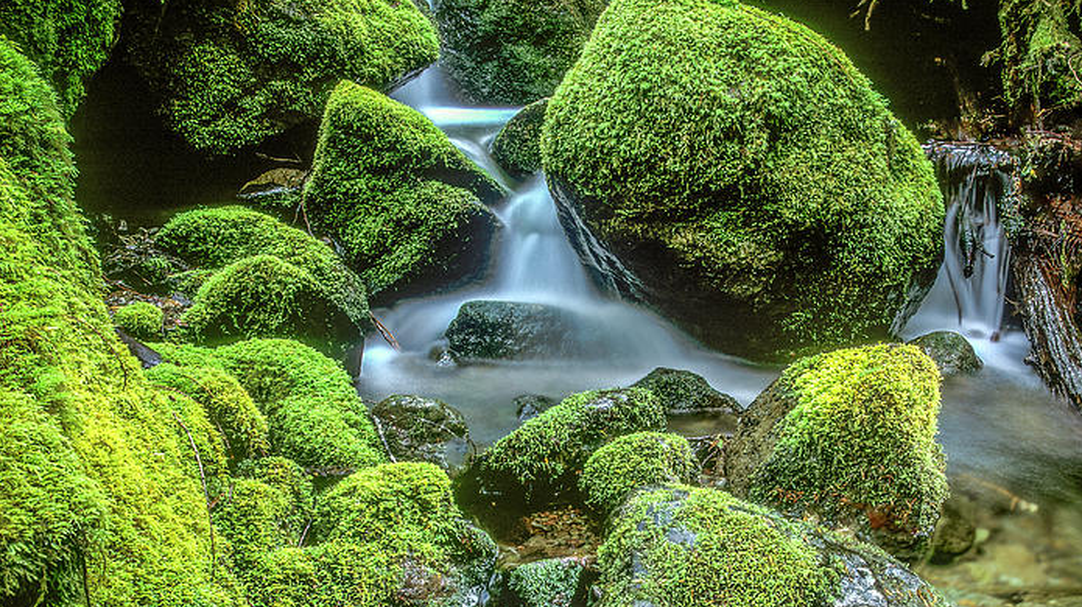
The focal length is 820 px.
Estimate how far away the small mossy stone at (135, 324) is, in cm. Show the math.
Edges: (112, 315), (164, 315)
Real size: about 24.5 cm
Apparent size = 164 - 112 = 52 px
Depth = focal length * real size / apparent size = 820 * 24.5 / 52 = 386.3 cm
